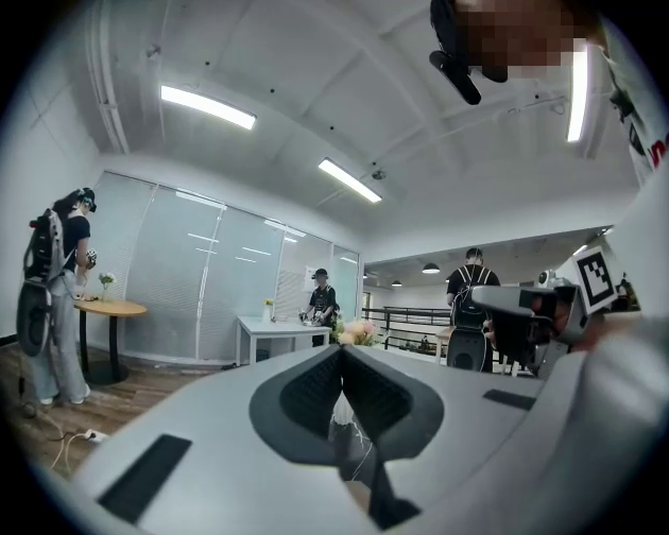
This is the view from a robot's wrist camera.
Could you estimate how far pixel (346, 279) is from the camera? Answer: Around 362.5 cm
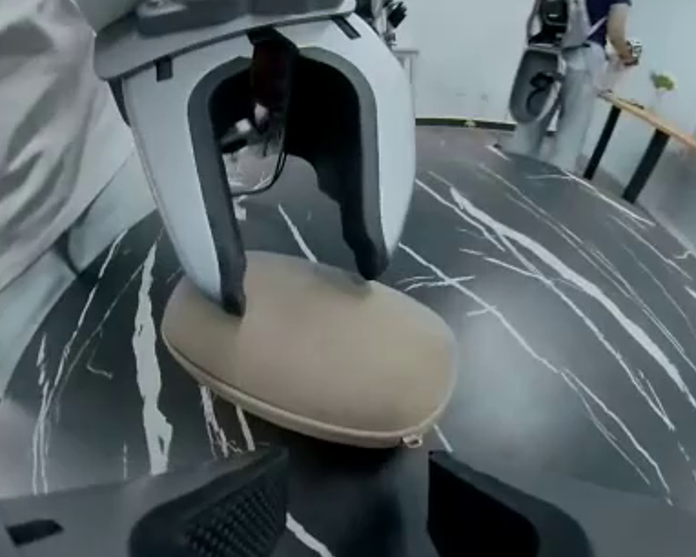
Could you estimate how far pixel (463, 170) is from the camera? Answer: Around 32.1 cm
